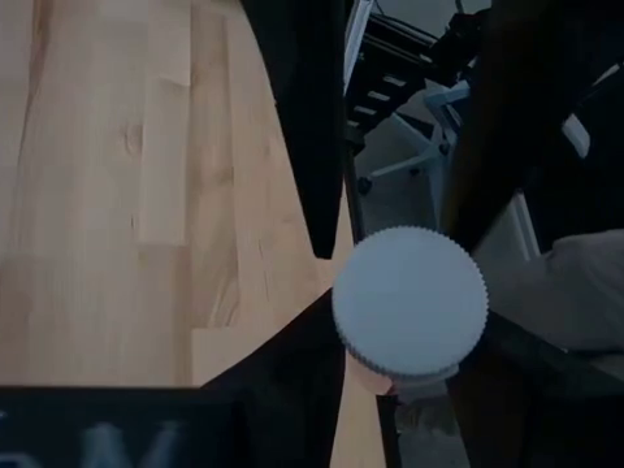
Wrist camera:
(1) What's the camera's distance to the white ribbed cap at [410, 286]?
Solution: 0.073 metres
(2) Jaw opening for the white ribbed cap at [410, 286]?
Solution: 0.026 metres
